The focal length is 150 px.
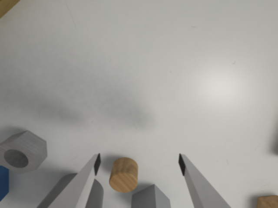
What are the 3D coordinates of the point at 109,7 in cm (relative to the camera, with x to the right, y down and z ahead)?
(-2.3, -7.6, 11.6)

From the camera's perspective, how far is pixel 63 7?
117 millimetres

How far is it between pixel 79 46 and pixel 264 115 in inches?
7.41

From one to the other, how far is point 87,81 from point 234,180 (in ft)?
0.678

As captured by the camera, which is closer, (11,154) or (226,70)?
(226,70)

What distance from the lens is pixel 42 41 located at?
12.7cm

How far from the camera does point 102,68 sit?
0.134 m

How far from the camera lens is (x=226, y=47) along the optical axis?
0.125m

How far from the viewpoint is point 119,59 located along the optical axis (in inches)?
5.15

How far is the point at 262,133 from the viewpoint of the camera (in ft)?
0.509

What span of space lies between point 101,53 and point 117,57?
0.045 ft

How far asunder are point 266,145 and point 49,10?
0.245m

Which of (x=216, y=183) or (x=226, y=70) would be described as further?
(x=216, y=183)

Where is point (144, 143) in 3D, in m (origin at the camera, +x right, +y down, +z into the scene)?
(0.007, 0.045, 0.165)

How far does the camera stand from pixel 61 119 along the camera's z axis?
156 millimetres

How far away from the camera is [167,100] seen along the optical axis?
144 mm

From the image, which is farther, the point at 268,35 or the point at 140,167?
the point at 140,167
